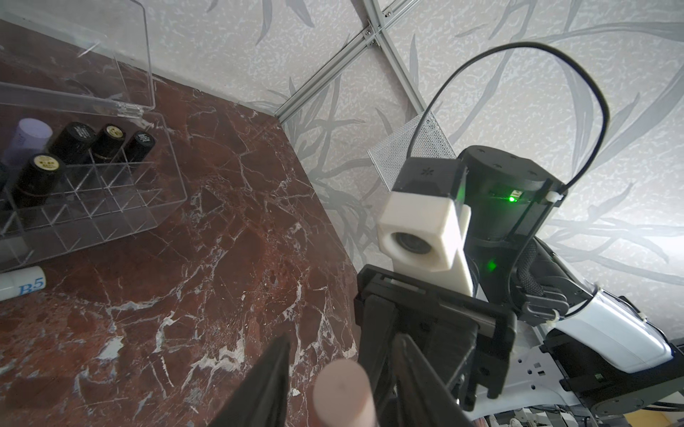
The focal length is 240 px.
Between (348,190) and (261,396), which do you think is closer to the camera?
(261,396)

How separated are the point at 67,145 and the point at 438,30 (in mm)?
773

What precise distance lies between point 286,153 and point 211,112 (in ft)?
0.759

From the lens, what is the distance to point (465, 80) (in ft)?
2.096

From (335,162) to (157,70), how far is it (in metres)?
0.485

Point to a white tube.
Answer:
(22, 283)

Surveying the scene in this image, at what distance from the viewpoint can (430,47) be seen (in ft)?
2.141

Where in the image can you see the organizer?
(173, 178)

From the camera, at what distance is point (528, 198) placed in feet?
0.543

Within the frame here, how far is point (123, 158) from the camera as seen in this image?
10.41 inches

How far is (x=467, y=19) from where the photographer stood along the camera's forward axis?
0.614 meters

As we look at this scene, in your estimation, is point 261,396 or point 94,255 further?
point 94,255

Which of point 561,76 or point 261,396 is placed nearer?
point 261,396

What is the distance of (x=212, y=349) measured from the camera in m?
0.300

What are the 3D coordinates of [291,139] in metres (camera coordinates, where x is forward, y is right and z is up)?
(0.840, -0.171, 0.239)

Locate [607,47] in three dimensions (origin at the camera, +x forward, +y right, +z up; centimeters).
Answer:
(53.9, 60.3, 34.9)

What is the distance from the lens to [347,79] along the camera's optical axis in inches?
29.14

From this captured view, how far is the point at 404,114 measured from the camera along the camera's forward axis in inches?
27.70

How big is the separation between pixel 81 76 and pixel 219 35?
0.251 meters
